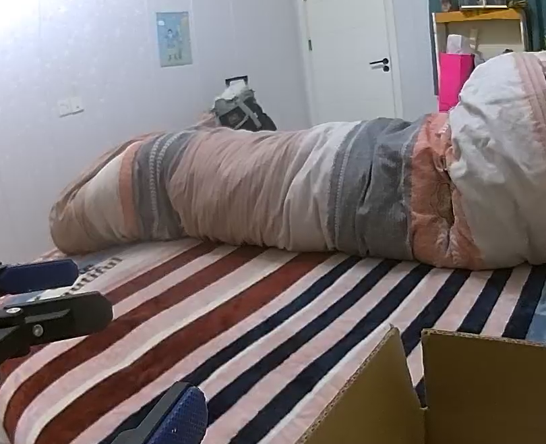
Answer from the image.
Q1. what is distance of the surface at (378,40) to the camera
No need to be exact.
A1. Roughly 123 inches

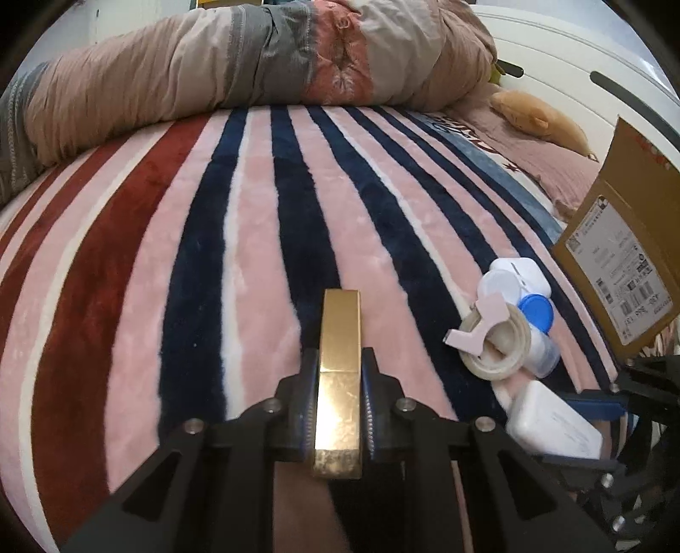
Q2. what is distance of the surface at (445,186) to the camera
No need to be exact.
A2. Roughly 10 inches

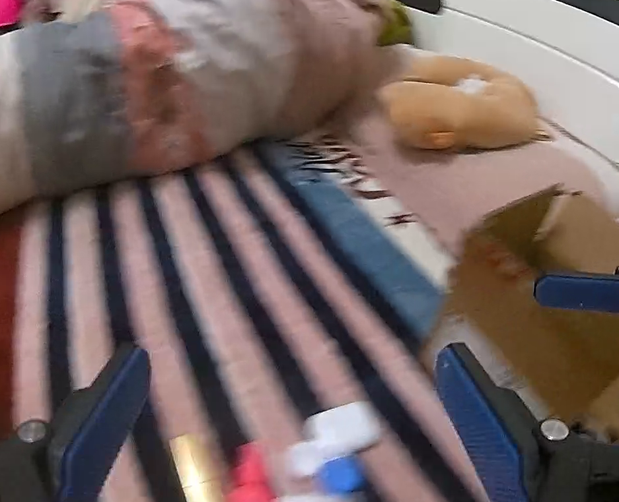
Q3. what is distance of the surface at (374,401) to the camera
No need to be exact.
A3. Roughly 14 inches

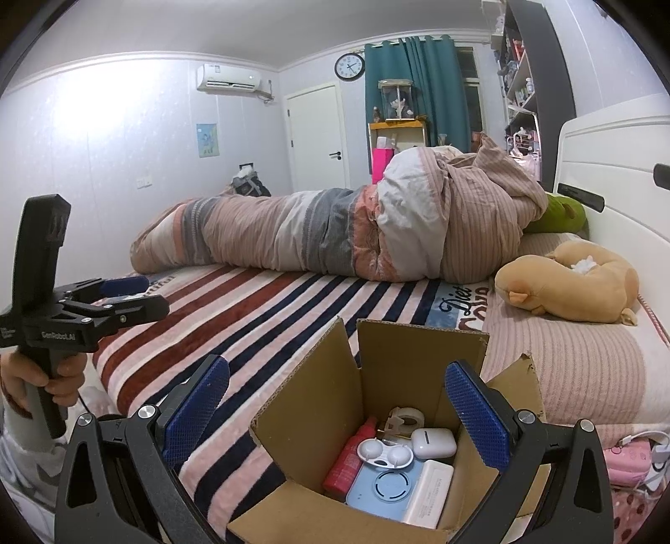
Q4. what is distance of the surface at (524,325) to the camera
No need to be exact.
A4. Roughly 13 inches

